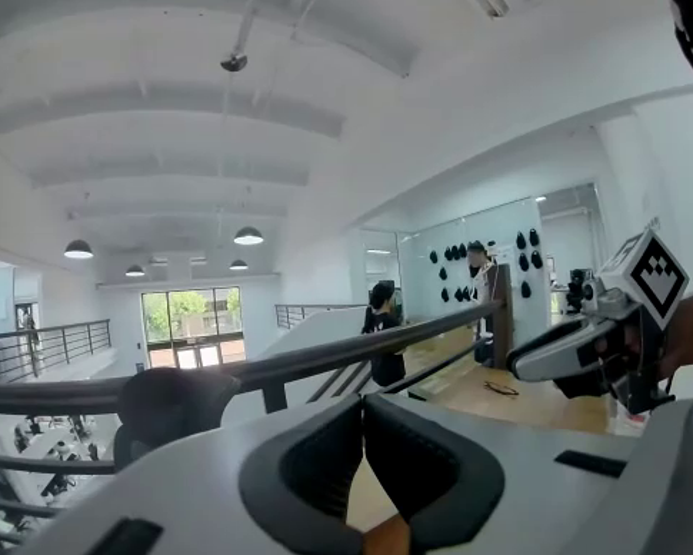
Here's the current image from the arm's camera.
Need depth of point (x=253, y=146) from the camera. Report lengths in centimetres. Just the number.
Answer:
313.9
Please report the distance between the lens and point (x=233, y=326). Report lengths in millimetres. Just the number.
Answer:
5873
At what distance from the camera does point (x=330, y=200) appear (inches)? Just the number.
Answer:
137.6
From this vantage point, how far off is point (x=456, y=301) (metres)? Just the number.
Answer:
3.631
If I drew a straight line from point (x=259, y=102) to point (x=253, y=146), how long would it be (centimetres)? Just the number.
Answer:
92.3
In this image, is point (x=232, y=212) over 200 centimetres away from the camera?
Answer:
yes
